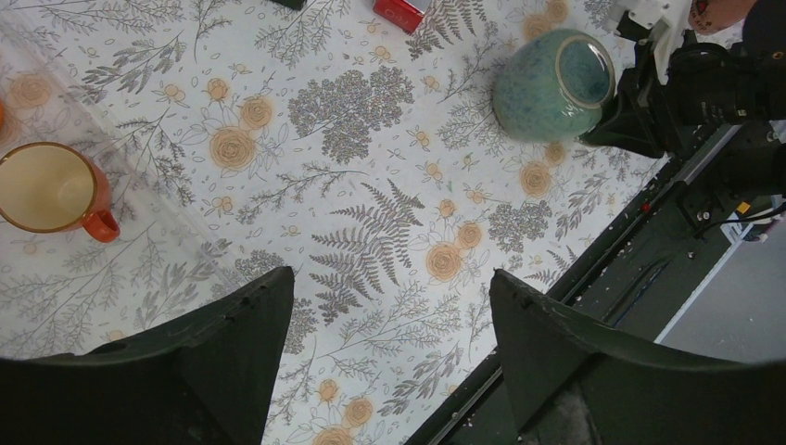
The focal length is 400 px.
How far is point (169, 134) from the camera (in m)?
0.355
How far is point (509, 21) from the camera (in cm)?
45.3
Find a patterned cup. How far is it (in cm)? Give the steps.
Position in the image: (555, 81)
Edges: (526, 44), (582, 133)
Size in the image = sqrt((582 - 526)**2 + (133 - 44)**2) = 105 px
True size ~ 10.3 cm
Depth = focal length * true size / size in the image = 400 * 10.3 / 105 = 39.2 cm
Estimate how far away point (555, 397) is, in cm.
8.9
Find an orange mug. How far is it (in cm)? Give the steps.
Position in the image: (56, 192)
Edges: (54, 232), (66, 147)
Size in the image = sqrt((66 - 54)**2 + (232 - 147)**2) = 86 px
True size ~ 6.6 cm
Depth = focal length * true size / size in the image = 400 * 6.6 / 86 = 30.7 cm
